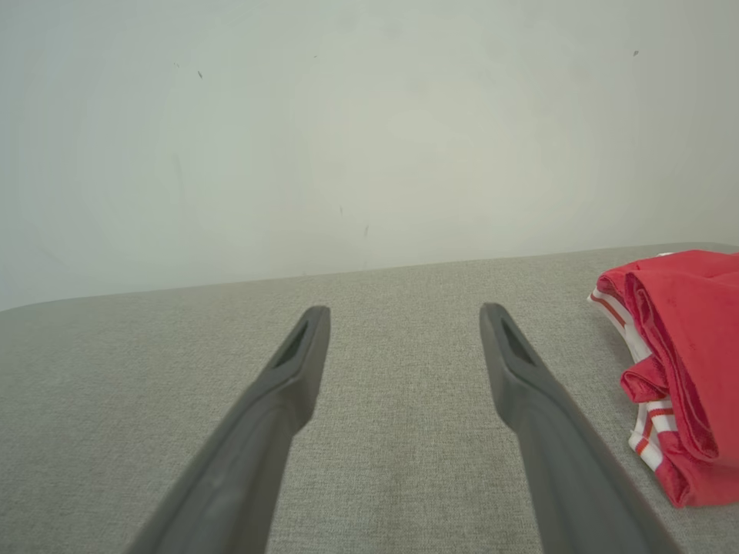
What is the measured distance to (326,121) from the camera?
58.1cm

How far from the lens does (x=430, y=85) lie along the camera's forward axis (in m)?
0.539

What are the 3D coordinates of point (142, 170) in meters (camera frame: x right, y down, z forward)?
(-0.363, -0.169, 0.655)

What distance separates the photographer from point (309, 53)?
1.790 feet

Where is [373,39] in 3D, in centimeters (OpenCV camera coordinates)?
(0.6, -31.7, 52.5)

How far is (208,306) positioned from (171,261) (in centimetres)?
34.2

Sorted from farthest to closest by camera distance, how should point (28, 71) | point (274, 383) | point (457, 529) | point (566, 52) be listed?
point (28, 71), point (566, 52), point (457, 529), point (274, 383)

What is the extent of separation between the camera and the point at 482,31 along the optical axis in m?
0.499

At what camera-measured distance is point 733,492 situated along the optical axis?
146 mm

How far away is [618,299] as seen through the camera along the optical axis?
0.244 m

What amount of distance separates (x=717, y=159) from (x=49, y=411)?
847 mm

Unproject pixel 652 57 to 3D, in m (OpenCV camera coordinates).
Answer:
(0.380, -0.300, 0.475)

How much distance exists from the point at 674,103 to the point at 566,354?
47.9cm

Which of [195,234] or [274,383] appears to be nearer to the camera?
[274,383]

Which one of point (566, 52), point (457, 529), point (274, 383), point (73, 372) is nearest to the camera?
point (274, 383)

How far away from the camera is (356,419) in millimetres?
241

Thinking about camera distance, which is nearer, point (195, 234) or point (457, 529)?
point (457, 529)

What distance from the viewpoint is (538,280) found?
37.2 centimetres

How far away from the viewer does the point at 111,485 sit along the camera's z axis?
0.764ft

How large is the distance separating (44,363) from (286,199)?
0.379 meters

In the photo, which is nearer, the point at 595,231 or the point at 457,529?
the point at 457,529

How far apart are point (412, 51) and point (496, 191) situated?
0.750 ft

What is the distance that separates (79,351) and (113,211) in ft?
1.271
